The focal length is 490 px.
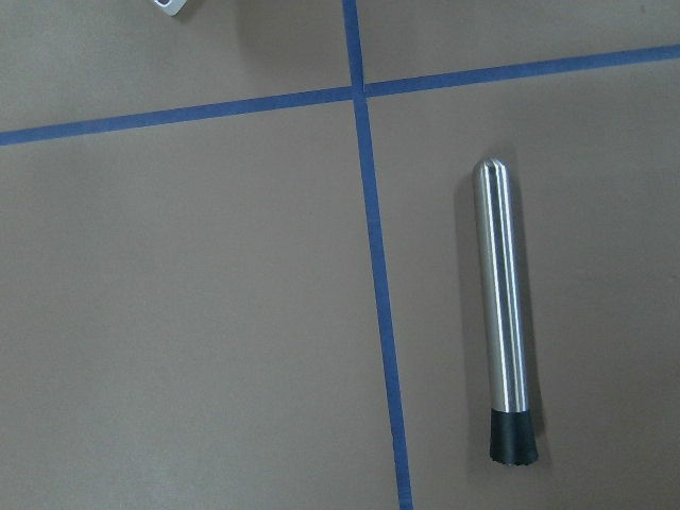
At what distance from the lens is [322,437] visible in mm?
365

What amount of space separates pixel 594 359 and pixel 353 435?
7.19 inches

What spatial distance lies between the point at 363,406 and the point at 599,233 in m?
0.210

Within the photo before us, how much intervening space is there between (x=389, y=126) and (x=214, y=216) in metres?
0.143

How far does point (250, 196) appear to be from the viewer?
0.361 meters

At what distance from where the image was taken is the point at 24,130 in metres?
0.366

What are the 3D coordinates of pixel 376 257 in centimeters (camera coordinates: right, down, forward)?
(2.6, 0.0, 35.9)

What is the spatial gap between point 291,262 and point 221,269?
0.171ft

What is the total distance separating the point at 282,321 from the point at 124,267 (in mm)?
124

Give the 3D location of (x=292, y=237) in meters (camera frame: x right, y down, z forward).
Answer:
(-0.035, -0.015, 0.361)

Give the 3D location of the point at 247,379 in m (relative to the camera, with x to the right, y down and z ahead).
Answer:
(-0.069, 0.090, 0.366)

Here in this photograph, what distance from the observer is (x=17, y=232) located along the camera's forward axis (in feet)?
1.211

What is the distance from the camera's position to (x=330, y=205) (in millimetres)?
359

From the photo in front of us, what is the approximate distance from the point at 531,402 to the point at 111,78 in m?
0.387

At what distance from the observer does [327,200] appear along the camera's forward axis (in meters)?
0.359

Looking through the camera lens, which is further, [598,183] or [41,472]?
[41,472]

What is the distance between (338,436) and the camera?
365mm

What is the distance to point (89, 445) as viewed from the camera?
0.373 metres

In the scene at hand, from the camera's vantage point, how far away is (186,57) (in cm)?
35.9
